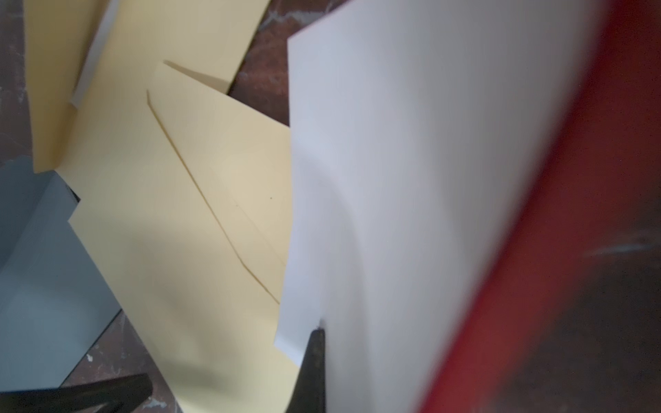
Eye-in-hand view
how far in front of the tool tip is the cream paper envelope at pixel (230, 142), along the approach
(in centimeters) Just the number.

6.0

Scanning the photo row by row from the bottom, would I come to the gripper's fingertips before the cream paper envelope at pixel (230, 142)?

yes

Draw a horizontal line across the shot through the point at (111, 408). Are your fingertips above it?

yes

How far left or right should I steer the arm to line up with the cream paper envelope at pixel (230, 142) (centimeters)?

left 5.0

